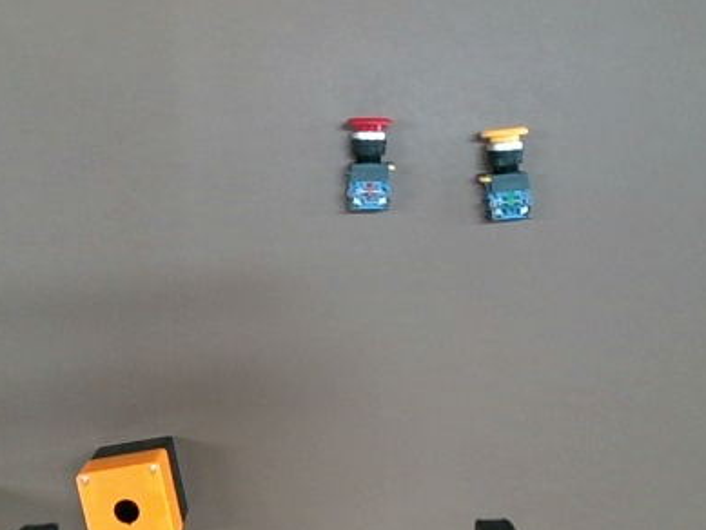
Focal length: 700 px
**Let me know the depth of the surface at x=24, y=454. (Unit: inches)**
24.7 in

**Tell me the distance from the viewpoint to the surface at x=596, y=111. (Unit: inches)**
24.5 in

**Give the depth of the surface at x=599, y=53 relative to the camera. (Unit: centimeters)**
61.6 cm

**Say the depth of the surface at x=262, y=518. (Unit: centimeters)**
64.9 cm

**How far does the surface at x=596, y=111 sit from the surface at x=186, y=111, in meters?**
0.355 m

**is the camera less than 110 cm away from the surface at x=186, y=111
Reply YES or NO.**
YES

